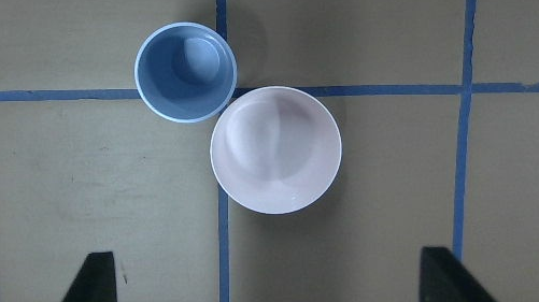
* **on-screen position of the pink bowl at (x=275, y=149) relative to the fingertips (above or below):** Above
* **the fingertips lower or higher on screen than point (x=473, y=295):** Higher
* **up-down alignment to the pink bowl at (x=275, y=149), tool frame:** Down 4.8cm
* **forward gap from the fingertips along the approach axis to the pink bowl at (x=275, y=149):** 33.2cm
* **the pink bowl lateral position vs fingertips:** Right 3.5cm
